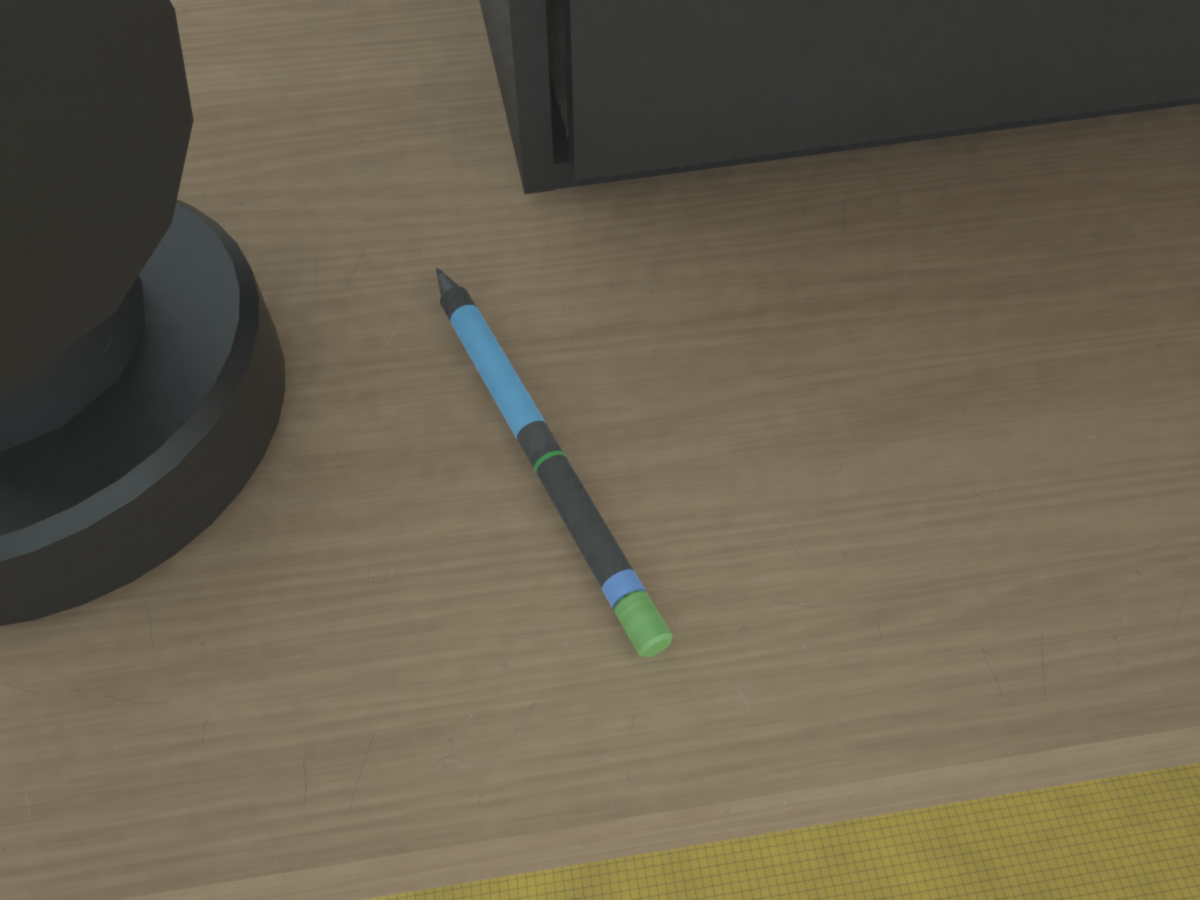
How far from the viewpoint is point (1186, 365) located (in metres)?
0.293

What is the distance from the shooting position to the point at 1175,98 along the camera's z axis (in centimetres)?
34.8

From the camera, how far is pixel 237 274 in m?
0.268

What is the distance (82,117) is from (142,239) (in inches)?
1.21

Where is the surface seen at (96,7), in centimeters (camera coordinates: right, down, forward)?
(-9.3, -8.2, 17.9)

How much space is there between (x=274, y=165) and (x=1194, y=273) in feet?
1.037

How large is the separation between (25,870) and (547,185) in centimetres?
24.8

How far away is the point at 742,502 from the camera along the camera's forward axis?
266mm

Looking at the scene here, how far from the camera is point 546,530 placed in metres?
0.261

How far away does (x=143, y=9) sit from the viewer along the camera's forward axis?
18.7 centimetres

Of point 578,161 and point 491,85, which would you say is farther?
point 491,85

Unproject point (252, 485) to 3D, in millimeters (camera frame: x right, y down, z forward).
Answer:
(-97, 10, 269)

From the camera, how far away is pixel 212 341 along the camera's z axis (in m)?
0.253

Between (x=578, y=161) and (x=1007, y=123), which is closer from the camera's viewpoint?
(x=578, y=161)

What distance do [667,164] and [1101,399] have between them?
0.508 feet

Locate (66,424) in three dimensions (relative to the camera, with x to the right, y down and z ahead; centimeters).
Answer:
(-13.1, -0.6, 23.8)

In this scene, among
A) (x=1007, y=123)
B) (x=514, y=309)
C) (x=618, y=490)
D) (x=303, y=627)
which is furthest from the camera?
(x=1007, y=123)

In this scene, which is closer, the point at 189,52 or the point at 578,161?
the point at 578,161

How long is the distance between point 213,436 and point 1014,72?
0.278 meters

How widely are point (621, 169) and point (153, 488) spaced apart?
179 millimetres

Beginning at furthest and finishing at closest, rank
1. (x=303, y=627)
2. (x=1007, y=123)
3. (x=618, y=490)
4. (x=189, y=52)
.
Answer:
1. (x=189, y=52)
2. (x=1007, y=123)
3. (x=618, y=490)
4. (x=303, y=627)

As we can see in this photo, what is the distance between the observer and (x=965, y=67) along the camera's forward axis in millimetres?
318

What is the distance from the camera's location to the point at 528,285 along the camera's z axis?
31.4 cm
